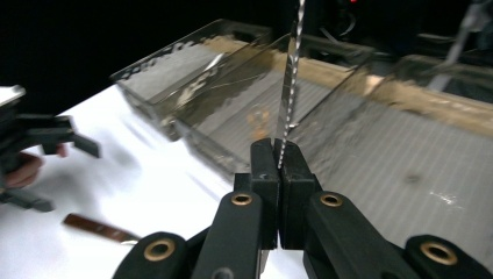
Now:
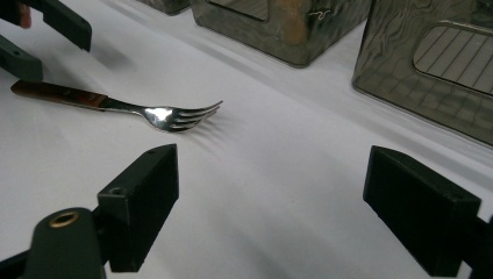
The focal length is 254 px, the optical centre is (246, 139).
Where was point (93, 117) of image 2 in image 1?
[117, 248]
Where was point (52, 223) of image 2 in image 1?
on the gripper
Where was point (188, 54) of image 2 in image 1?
[184, 185]
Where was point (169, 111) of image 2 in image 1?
hidden
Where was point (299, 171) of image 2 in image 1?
out of view
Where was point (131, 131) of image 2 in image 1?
hidden
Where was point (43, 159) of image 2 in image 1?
out of view
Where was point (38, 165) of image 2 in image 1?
out of view
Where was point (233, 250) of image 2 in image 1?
out of view
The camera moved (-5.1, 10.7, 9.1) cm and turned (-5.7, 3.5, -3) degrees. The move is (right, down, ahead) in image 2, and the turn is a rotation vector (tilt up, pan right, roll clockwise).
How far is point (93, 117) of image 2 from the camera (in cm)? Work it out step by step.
Match in image 1: (117, 248)
Lens distortion: small
Corrected for the turn = (117, 248) rotated by (5.7, -3.5, 3) degrees = (97, 215)
Parallax in y = 215 - 117 = 98 px
Pixels from centre = 215 - 139 = 76 px
Depth = (focal length * move down - pixels from centre * move ahead) / parallax = (254 * 10.7 - 76 * 9.1) / 98 = (2717.8 - 691.6) / 98 = 2026.2 / 98 = 20.7 cm
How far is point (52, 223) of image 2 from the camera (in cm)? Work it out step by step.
Match in image 1: it moves with the camera, so can't triangulate
Estimated depth ~ 5.6 cm
